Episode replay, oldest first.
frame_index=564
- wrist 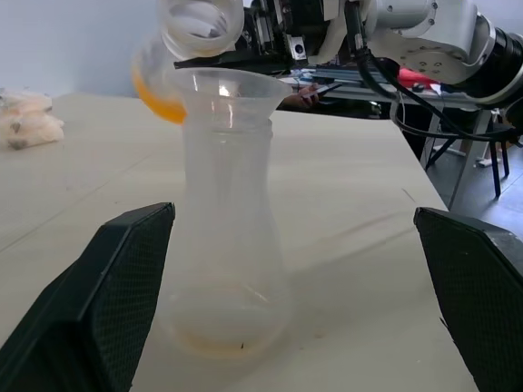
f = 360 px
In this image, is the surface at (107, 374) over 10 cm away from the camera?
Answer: no
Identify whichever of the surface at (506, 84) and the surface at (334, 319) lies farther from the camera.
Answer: surface at (506, 84)
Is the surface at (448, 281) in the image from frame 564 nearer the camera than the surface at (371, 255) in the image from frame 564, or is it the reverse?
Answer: surface at (448, 281) in the image from frame 564
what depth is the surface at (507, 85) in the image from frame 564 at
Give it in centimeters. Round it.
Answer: 30
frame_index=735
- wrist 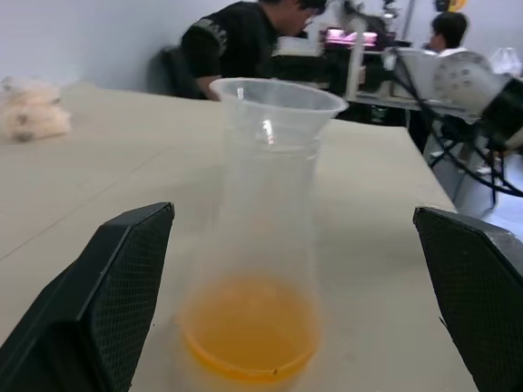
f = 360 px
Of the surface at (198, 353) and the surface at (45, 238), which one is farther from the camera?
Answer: surface at (45, 238)
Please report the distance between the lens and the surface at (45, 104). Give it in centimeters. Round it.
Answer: 52
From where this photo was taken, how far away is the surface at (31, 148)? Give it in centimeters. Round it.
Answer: 49
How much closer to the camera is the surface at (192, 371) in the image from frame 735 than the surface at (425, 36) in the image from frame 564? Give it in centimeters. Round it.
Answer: 7
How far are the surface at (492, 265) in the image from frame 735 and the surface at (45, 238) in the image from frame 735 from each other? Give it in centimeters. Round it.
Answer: 33
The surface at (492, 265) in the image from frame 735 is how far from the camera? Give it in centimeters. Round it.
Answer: 7
